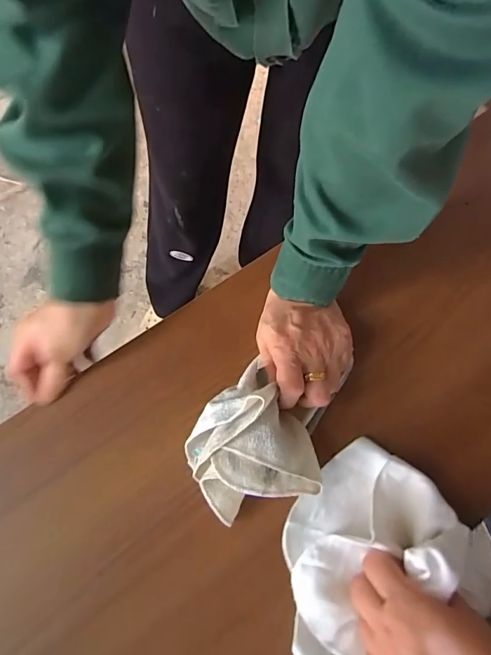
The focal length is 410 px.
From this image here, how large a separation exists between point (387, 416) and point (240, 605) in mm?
197

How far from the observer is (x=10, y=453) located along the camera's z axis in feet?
1.205

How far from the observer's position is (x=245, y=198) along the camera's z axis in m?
1.247

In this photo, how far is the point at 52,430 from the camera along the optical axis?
372mm

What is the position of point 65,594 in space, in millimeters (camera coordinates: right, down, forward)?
(-144, 214, 331)

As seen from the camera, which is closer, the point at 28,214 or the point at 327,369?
the point at 327,369

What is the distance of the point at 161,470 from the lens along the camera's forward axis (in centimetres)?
36.1

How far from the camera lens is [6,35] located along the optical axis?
0.853 ft

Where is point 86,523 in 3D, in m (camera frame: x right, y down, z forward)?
(-0.135, 0.166, 0.350)

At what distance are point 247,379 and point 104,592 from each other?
0.204 meters

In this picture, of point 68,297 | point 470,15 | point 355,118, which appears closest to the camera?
point 470,15

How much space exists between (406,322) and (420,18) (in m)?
0.292

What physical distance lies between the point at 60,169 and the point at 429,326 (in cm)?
35.9

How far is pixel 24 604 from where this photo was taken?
13.00 inches

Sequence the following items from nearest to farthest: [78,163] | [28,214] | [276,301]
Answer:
1. [78,163]
2. [276,301]
3. [28,214]

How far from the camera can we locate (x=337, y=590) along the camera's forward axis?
0.318m

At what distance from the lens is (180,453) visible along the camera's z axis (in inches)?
14.36

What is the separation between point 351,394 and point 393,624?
6.80 inches

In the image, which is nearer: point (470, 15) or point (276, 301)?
point (470, 15)

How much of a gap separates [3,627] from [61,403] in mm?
176

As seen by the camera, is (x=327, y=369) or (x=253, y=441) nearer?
(x=253, y=441)

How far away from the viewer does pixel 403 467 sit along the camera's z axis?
1.118 ft

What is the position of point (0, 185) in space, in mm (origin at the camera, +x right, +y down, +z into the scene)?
(-734, -425, 1235)
